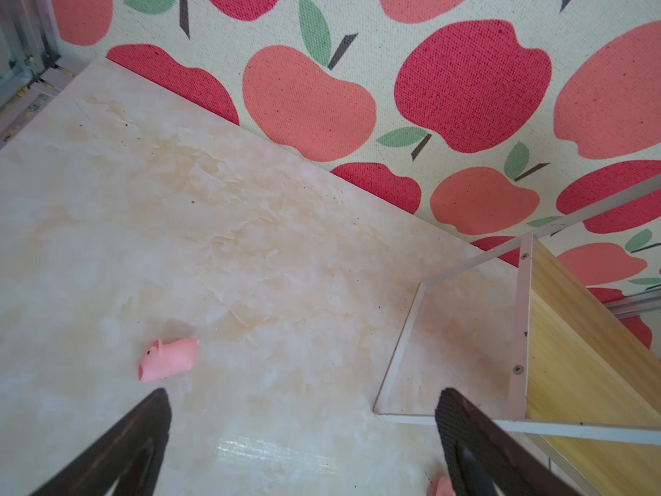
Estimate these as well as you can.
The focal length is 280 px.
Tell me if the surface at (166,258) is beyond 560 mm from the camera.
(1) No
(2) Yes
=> 1
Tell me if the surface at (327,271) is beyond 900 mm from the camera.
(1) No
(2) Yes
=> 1
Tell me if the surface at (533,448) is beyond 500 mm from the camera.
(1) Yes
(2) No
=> 2
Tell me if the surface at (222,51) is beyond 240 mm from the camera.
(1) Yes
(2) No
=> 1
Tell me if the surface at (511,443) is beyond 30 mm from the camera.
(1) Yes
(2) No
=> 1
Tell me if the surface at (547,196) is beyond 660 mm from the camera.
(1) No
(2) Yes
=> 1
